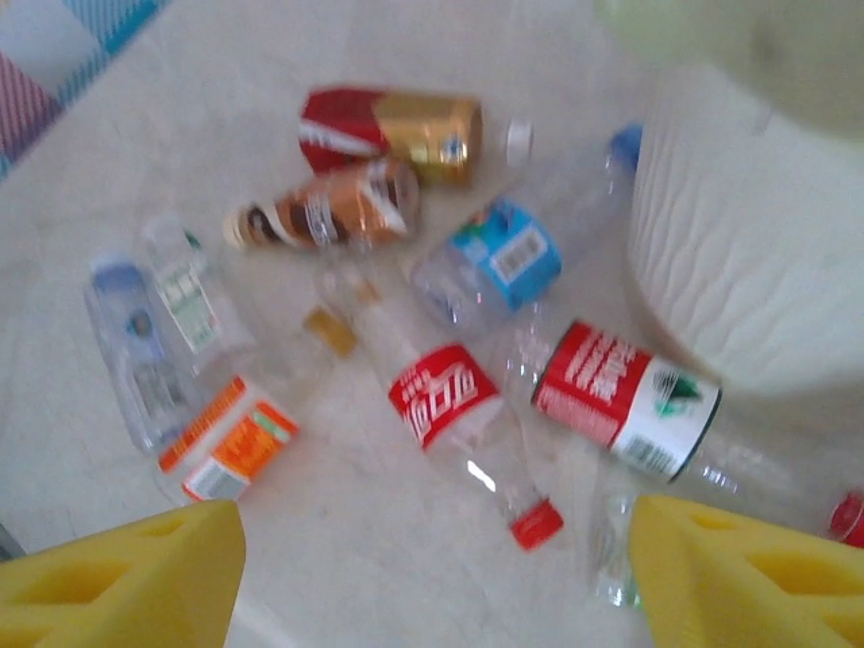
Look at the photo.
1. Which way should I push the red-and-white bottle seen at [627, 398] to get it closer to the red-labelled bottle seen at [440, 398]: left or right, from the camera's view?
left
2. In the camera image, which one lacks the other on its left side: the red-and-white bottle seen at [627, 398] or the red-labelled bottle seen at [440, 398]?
the red-labelled bottle
